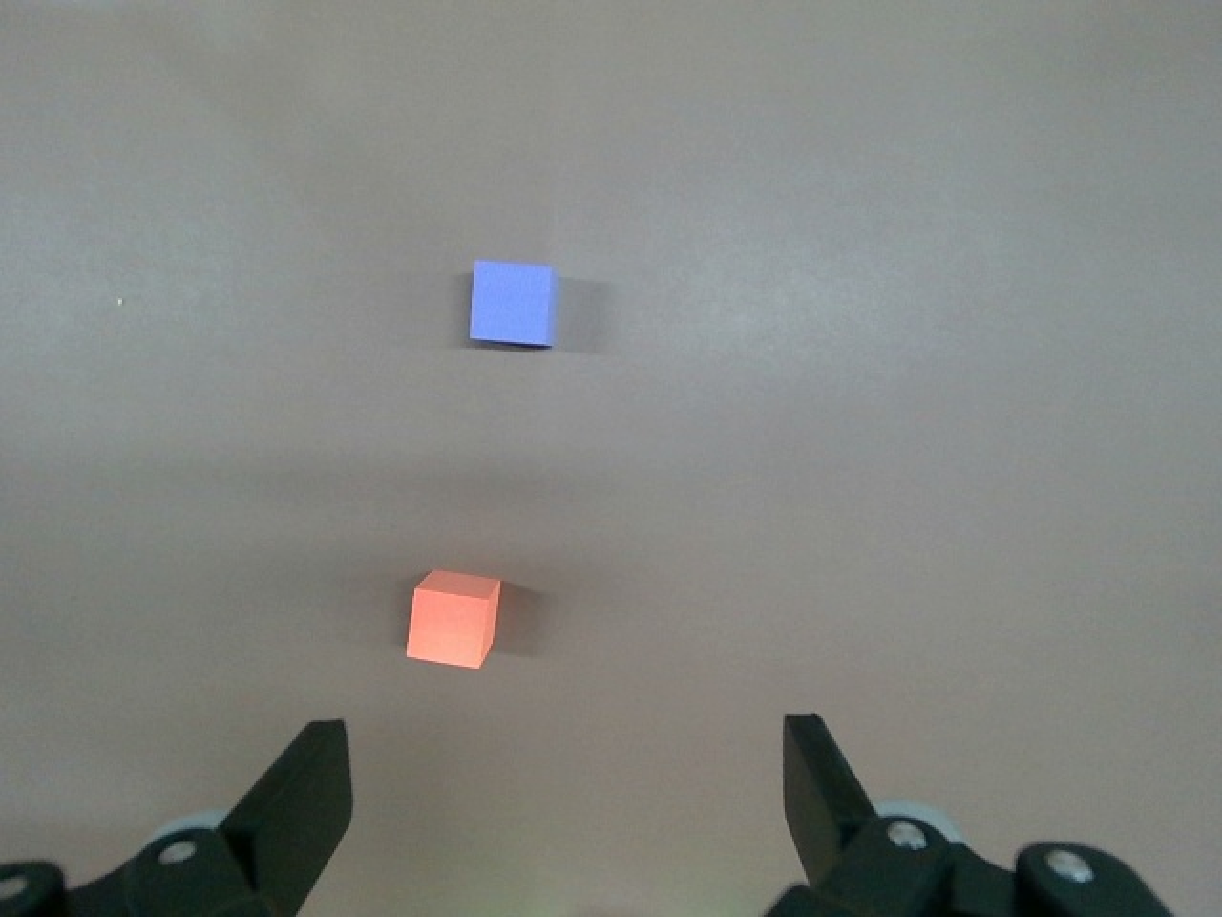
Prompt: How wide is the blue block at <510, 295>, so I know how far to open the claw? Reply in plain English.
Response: Approximately 62 mm.

